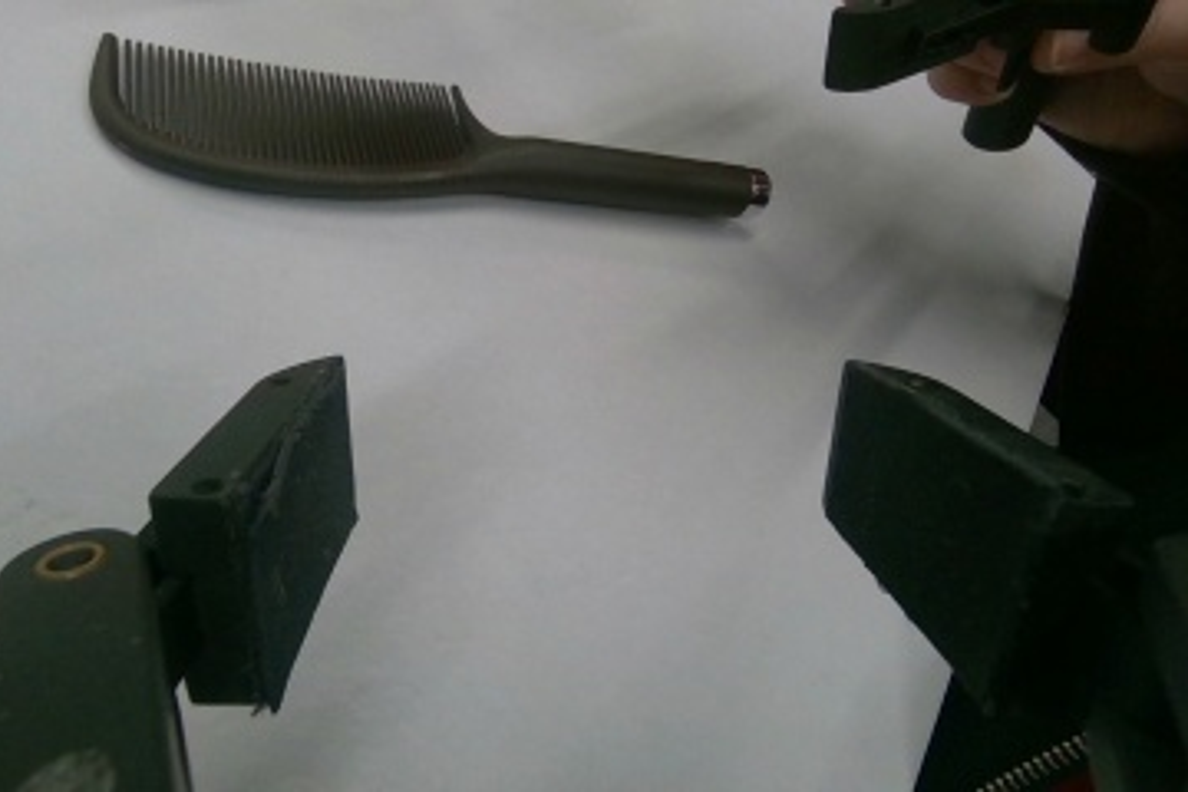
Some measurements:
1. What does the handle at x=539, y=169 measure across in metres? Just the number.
0.017
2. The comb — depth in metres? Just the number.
0.201
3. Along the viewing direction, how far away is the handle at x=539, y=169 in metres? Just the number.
0.228
